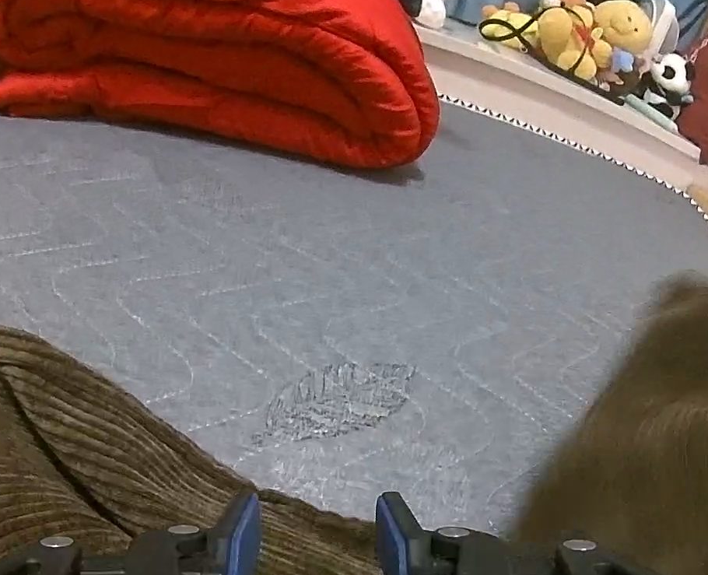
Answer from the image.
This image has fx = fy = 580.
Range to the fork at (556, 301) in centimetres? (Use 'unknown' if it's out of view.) unknown
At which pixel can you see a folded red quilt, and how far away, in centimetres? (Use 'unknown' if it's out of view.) (212, 48), 62.9 centimeters
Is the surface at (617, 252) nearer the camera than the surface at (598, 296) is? no
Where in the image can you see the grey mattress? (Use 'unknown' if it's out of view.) (180, 233)
